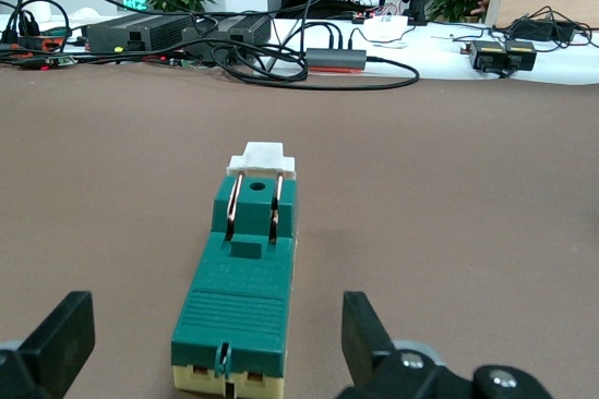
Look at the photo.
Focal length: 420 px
Distance of the load switch from the lens?
Answer: Approximately 17.9 cm.
How wide should I open the fingers to get around the load switch?
Answer: 4.4 cm
